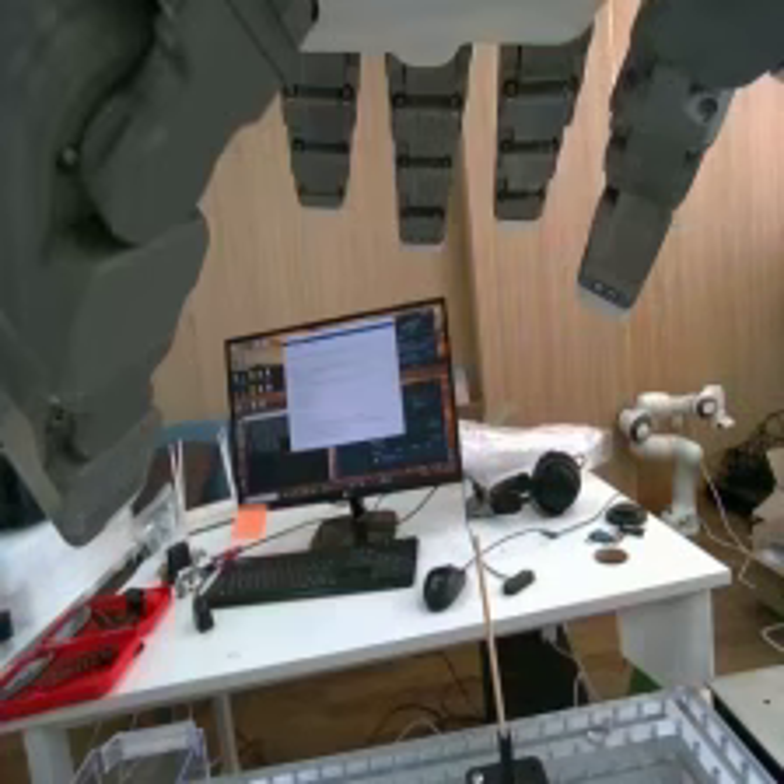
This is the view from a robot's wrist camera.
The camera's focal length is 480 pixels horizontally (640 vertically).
longest dimension the monitor
Round it.
52 cm
What is the distance between the camera and the monitor? Round it.
112 cm
